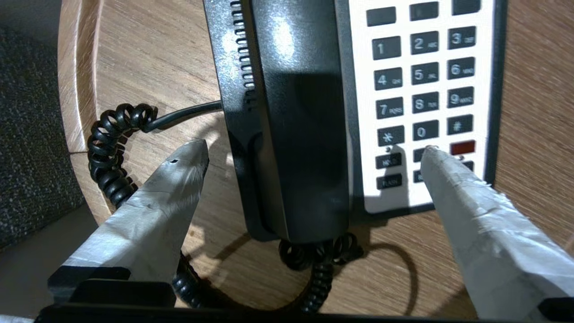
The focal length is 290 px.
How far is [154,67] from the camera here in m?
0.183

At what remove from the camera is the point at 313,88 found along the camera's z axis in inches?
4.61

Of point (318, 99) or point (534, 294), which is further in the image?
point (318, 99)

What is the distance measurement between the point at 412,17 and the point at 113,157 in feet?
0.607

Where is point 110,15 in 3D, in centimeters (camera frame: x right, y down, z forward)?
(-10.9, -9.3, 17.7)

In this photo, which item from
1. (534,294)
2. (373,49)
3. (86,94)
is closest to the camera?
(534,294)

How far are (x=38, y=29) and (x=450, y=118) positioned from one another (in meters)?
0.561

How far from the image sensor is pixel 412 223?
220mm

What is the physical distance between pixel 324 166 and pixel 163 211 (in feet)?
0.220

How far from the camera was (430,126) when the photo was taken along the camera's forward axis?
0.502 ft

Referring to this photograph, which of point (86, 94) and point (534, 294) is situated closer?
point (534, 294)

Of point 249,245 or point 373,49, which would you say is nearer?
point 373,49

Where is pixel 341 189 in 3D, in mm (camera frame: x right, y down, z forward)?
(25, 11, 133)

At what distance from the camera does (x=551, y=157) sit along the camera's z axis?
229 millimetres

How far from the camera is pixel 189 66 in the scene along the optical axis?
0.183 metres

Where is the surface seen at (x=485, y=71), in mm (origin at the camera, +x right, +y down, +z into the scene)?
(99, -48, 145)

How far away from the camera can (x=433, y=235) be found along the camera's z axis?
223 mm

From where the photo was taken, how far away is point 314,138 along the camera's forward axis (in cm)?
12.3

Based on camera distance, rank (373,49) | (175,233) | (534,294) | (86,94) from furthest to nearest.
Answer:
(86,94) → (373,49) → (175,233) → (534,294)

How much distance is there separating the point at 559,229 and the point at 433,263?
110 millimetres

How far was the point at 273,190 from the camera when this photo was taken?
13.8cm

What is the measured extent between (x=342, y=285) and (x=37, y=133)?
1.265ft
